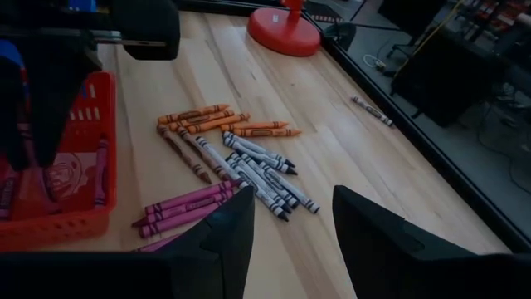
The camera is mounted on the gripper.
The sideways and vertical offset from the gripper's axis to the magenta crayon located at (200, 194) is 7.5 centimeters to the left and 7.0 centimeters down.
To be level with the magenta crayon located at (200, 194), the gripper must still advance 12.3 centimeters.
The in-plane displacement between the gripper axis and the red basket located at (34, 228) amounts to 15.0 centimeters to the left and 4.3 centimeters down.
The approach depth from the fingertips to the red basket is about 3.6 centimeters.
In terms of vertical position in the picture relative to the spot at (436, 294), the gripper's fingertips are further up.
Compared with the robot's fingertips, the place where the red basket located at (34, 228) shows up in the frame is lower.
